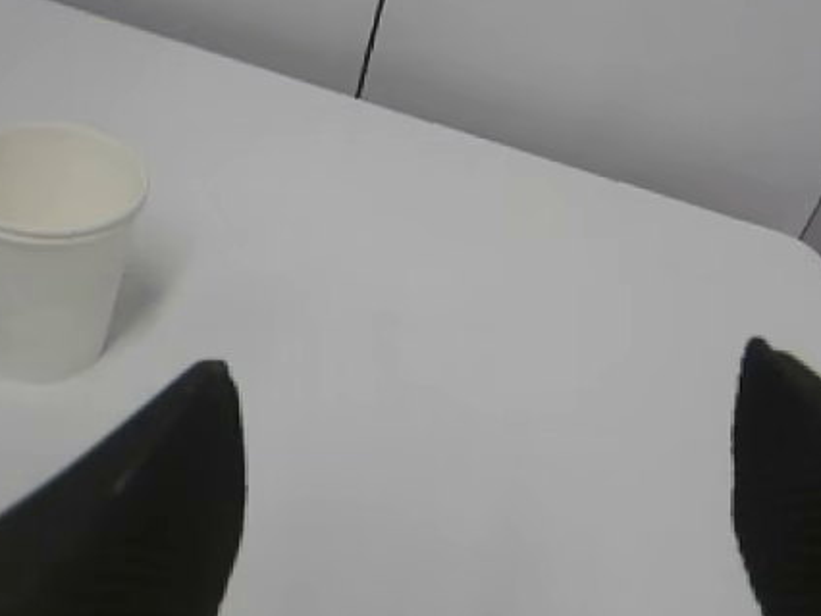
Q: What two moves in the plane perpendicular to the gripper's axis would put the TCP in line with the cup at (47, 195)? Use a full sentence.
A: Go 18.4 centimetres to the left and 8.6 centimetres down.
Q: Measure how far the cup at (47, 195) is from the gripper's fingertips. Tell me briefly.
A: Distance from the fingertips to the cup at (47, 195): 34.5 centimetres.
